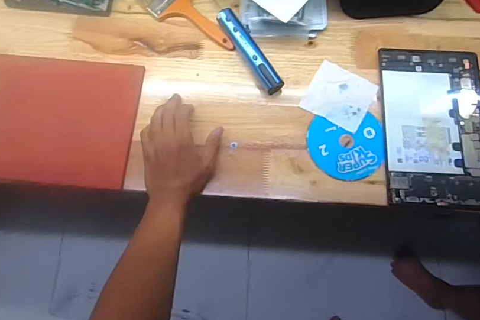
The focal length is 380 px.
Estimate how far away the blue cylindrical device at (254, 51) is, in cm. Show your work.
Edge pixels: (220, 10), (278, 92)
Physical size ≈ 15.9 cm
Apparent size = √((278 - 220)² + (92 - 10)²) = 100 px
Distance = focal length × physical size / apparent size = 380 × 15.9 / 100 = 60.4 cm
